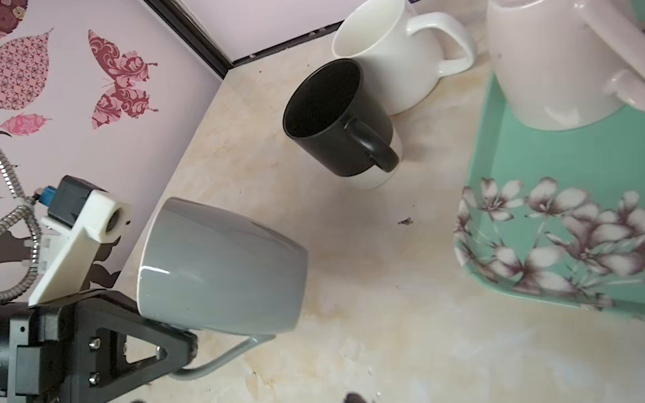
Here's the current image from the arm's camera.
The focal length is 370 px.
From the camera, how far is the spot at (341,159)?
The depth is 36.2 cm.
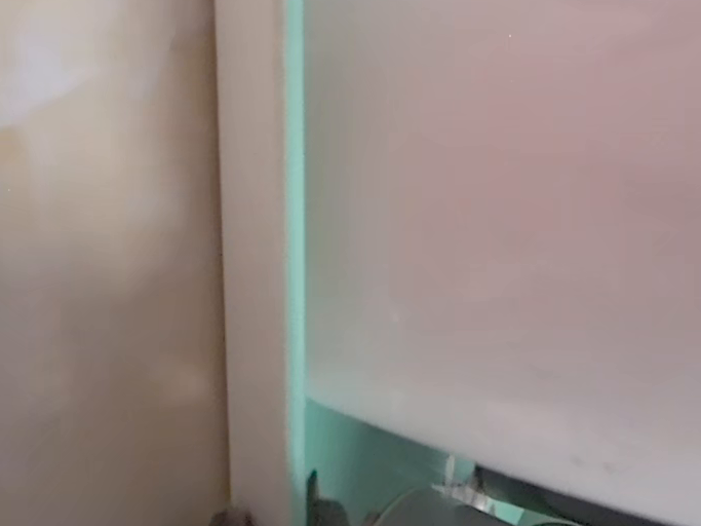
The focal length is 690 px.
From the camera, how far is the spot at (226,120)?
The depth is 8.6 cm.
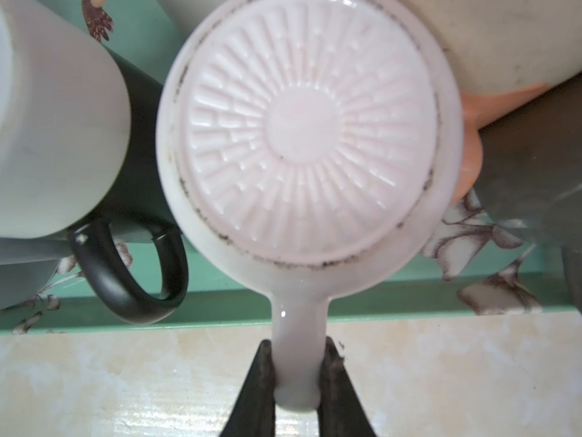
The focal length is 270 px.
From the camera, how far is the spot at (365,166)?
The depth is 6.9 cm.
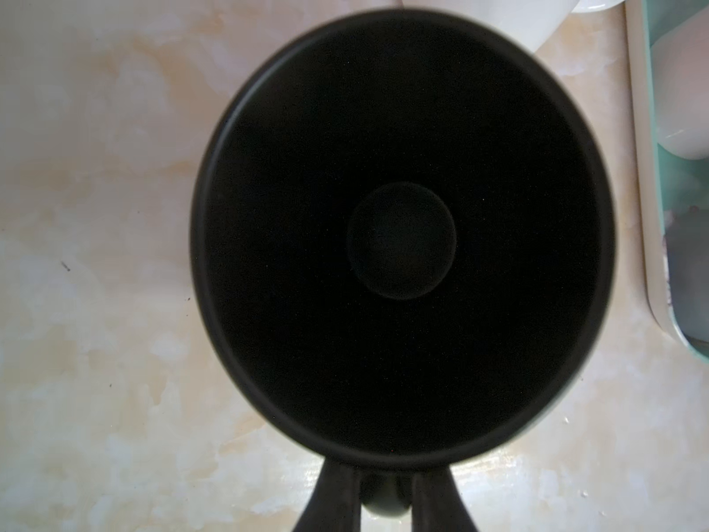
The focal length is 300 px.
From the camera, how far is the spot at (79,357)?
The depth is 15.9 cm.
